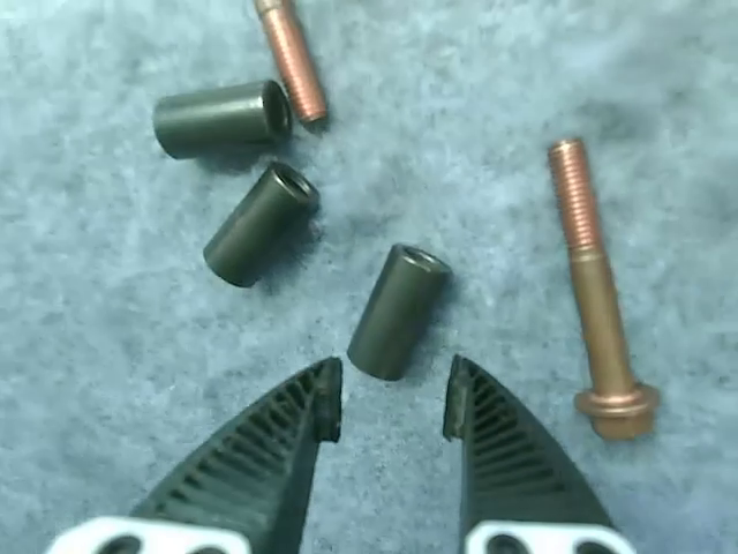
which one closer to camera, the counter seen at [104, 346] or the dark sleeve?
dark sleeve
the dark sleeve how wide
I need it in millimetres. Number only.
17
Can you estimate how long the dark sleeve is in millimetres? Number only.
37
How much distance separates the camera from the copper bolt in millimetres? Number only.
128
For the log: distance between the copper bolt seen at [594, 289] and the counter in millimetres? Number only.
160
